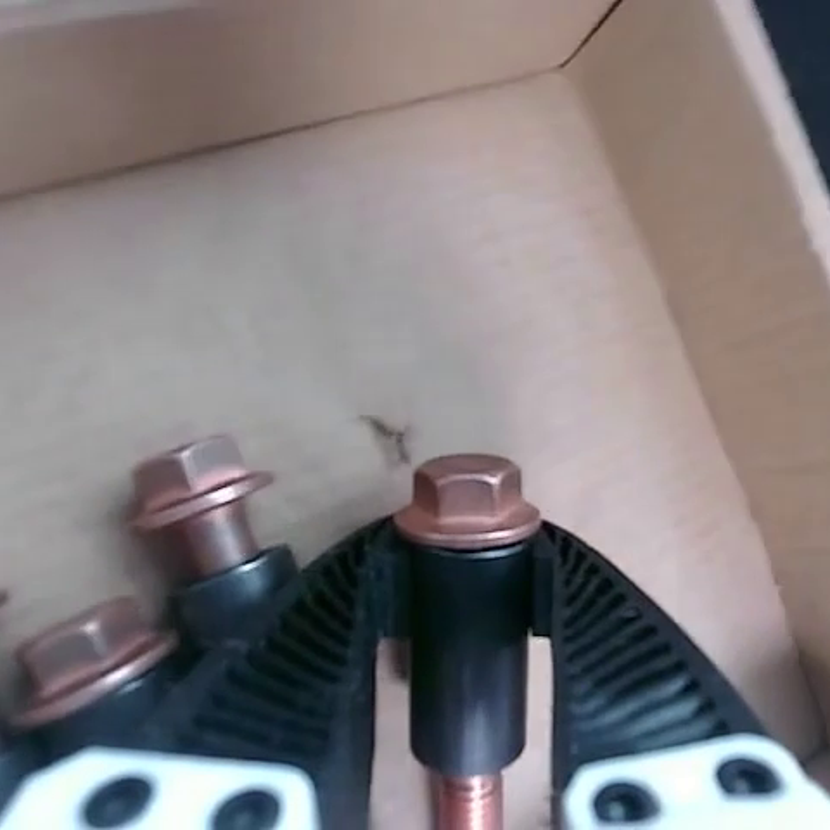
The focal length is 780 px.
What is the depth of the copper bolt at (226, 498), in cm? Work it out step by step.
True span ≈ 2.1 cm
Opposite edges: (150, 530), (273, 479)
Apparent span = √((273 - 150)² + (530 - 479)²) = 133 px
Depth = focal length · true span / apparent span = 780 · 2.1 / 133 = 12.3 cm
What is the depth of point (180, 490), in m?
0.125
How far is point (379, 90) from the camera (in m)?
0.152
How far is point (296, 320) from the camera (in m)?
0.148
